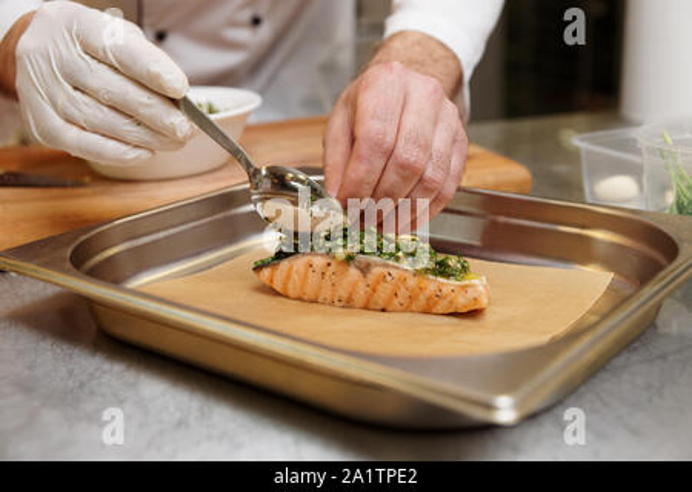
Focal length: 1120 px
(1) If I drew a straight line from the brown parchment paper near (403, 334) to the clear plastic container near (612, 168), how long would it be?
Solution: 12.1 inches
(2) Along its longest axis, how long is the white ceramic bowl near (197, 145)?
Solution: 5.4 inches
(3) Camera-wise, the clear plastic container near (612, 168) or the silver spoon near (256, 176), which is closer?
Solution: The silver spoon
